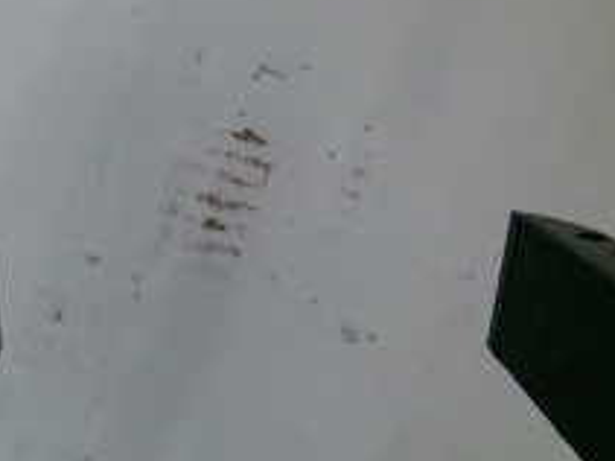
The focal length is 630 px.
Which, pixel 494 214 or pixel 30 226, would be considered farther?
pixel 494 214

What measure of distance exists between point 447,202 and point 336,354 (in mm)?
87

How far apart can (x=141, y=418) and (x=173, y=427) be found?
1.6 cm

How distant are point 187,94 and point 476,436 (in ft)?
0.677

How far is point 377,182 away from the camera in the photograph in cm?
30.8

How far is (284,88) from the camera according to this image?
30.8 centimetres

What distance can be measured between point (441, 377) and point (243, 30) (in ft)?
0.616

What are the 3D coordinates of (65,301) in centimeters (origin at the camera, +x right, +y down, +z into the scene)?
(-11.6, 3.4, 28.8)

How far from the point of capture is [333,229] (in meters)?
0.304

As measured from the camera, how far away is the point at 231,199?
301 mm

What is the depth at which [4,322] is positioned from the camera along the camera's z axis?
285 mm

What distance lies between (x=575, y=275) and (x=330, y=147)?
0.218m

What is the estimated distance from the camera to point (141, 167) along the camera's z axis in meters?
0.298

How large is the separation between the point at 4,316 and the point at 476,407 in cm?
22.4

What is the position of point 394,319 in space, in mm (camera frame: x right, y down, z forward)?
(38, 41, 303)

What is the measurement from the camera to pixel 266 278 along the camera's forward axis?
0.299m

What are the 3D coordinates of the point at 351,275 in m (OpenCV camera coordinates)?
(0.019, 0.021, 0.303)

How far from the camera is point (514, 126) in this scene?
31.6 centimetres

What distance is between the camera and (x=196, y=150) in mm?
301

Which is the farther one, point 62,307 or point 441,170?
point 441,170
